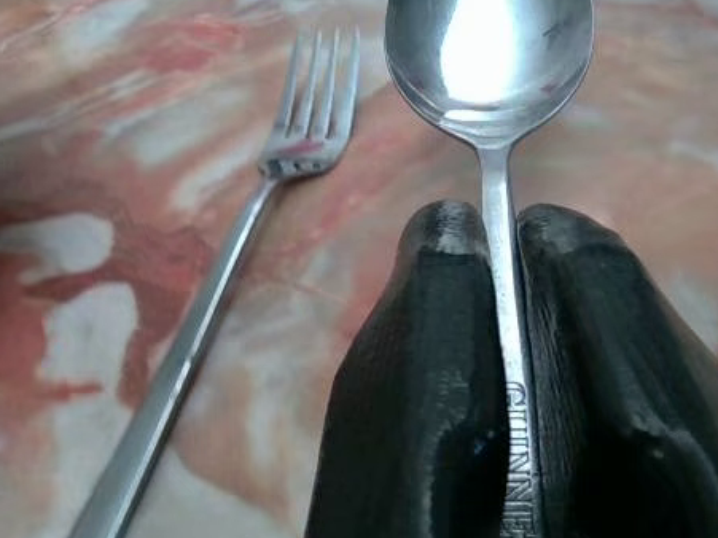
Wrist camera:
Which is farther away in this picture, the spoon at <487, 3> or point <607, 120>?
point <607, 120>
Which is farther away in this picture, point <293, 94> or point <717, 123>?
point <293, 94>
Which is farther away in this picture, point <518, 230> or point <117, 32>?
point <117, 32>
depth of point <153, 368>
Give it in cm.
13.2
